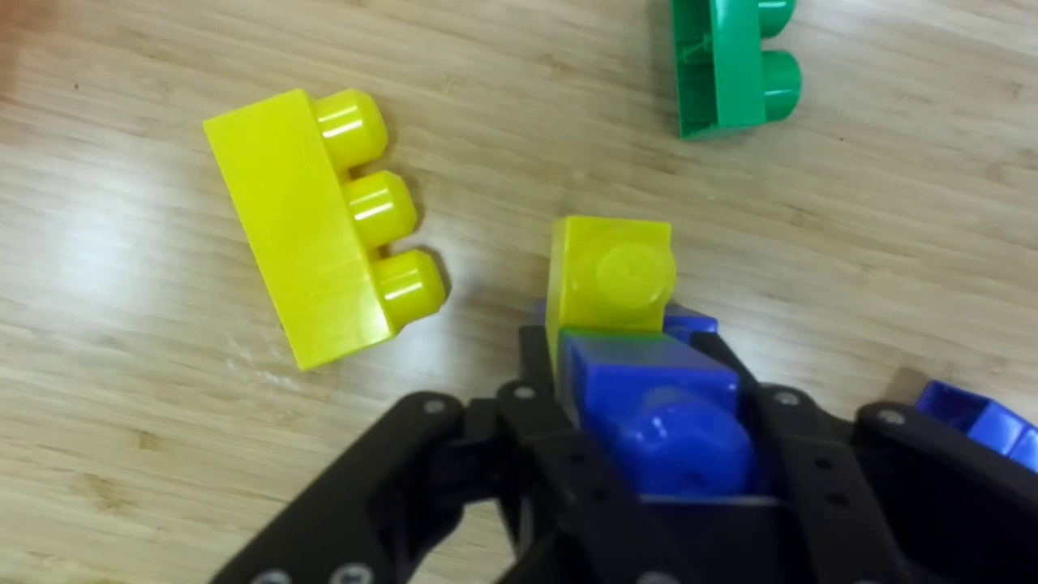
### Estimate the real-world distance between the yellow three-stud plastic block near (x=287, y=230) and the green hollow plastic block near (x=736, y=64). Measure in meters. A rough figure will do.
~0.17 m

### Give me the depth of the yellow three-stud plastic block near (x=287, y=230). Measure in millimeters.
It's about 214 mm away.

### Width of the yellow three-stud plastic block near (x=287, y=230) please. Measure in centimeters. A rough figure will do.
6 cm

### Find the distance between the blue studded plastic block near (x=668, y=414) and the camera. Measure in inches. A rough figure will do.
Roughly 5 in.

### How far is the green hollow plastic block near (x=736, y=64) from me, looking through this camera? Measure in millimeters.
The green hollow plastic block near (x=736, y=64) sits about 211 mm away.

